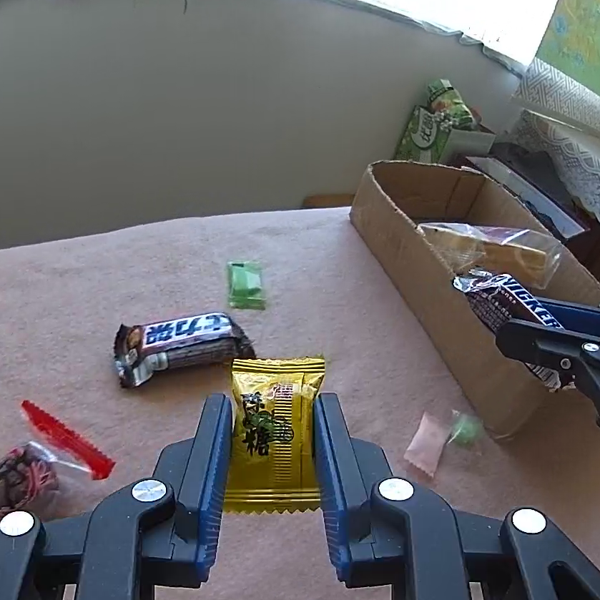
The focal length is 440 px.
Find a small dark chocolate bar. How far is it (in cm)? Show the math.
Position in the image: (179, 346)
Edge pixels: (113, 360), (240, 326)
Size in the image = √((240 − 113)² + (360 − 326)²) = 131 px
Actual size ≈ 7.9 cm
Depth = focal length × actual size ÷ size in the image = 440 × 7.9 ÷ 131 = 26.5 cm
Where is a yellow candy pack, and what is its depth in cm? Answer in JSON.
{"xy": [274, 434], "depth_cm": 11.3}
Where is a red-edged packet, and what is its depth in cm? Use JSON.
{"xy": [18, 480], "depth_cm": 15.3}
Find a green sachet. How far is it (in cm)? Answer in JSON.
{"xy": [246, 284], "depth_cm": 31.0}
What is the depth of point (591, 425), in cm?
28.0
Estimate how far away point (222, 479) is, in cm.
9.1
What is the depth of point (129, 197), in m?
0.727
